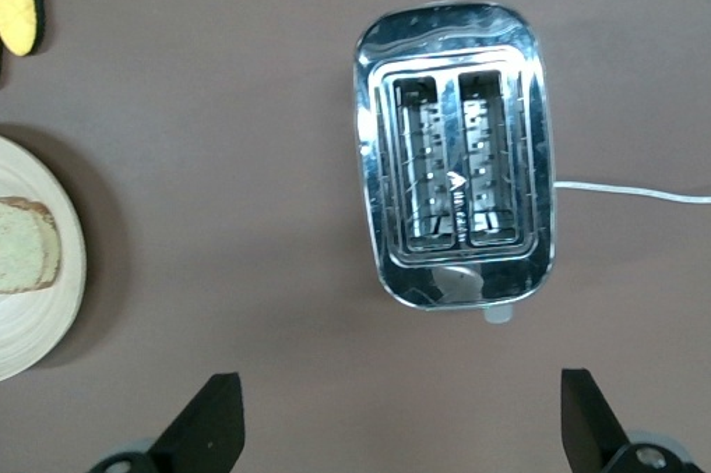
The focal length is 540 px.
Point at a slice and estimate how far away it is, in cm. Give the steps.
Location: (23, 236)
Opposite edges: (23, 198), (23, 292)
Size in the image = 292 - 198 = 94 px
True size ≈ 11.3 cm
Depth = focal length × true size / size in the image = 540 × 11.3 / 94 = 64.9 cm
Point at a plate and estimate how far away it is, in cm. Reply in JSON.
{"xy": [25, 321], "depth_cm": 63.9}
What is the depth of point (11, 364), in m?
0.639
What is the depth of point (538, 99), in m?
0.427
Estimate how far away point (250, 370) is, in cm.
65.4
